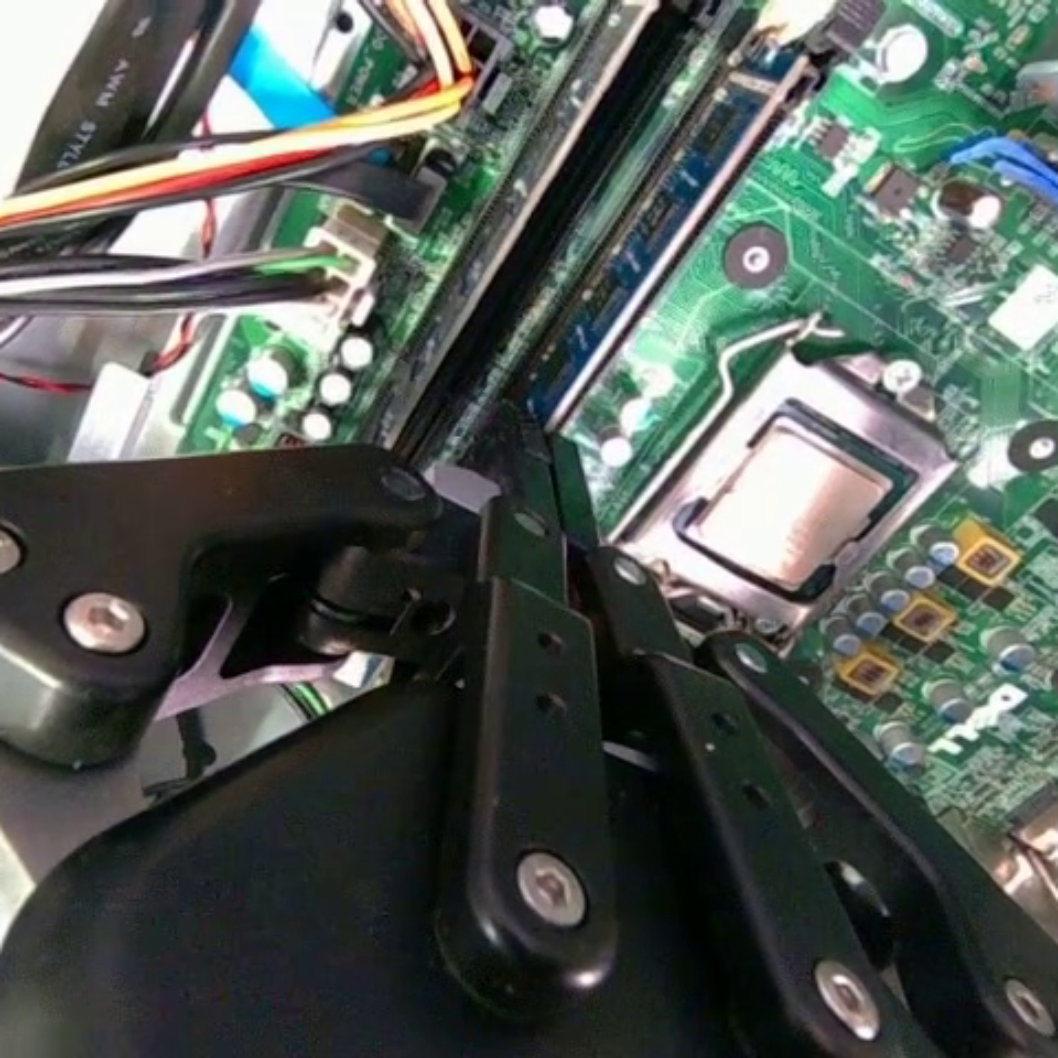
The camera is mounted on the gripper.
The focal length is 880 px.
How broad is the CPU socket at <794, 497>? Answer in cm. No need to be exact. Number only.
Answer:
6
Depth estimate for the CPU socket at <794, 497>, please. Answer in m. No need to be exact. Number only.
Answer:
0.18
